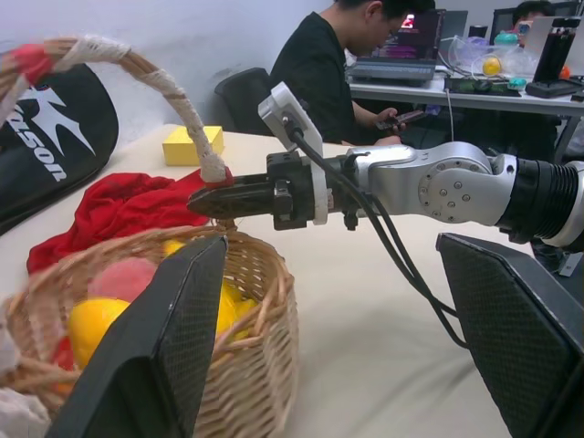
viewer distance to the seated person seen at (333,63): 961 millimetres
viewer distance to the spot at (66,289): 274 millimetres
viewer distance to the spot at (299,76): 949 millimetres
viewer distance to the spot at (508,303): 70 millimetres
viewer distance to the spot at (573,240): 258 millimetres
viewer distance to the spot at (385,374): 303 millimetres
